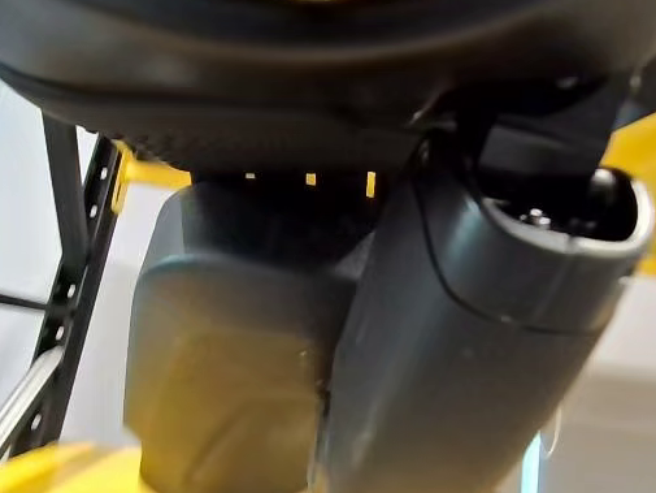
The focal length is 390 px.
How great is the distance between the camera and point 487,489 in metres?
0.08

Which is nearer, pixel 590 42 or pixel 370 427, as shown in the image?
pixel 590 42

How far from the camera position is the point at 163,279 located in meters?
0.08

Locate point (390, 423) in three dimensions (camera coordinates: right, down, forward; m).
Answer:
(0.012, 0.033, 0.074)

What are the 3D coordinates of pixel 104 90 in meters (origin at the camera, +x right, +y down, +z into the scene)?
(-0.033, -0.023, 0.057)

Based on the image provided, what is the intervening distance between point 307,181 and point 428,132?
3.6 centimetres

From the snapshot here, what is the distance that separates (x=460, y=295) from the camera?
6.2cm

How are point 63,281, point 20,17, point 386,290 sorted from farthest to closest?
point 63,281, point 386,290, point 20,17

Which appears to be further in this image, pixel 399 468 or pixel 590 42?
pixel 399 468

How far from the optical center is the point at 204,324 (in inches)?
3.35

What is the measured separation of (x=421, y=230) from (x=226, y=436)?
0.08 metres

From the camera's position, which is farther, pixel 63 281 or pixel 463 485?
pixel 63 281

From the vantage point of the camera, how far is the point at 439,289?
0.208 ft

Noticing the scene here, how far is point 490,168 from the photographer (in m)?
0.06

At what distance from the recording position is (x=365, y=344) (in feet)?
0.25

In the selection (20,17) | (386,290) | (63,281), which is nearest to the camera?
(20,17)

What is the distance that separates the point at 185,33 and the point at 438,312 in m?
0.05

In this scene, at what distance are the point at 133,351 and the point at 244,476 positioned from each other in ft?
0.18

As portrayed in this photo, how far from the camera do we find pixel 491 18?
49mm

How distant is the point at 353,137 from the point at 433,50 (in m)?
0.02

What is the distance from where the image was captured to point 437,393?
69 millimetres

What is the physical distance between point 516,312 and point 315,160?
0.151 feet

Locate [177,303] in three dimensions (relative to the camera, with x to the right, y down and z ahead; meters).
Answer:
(-0.032, 0.012, 0.083)
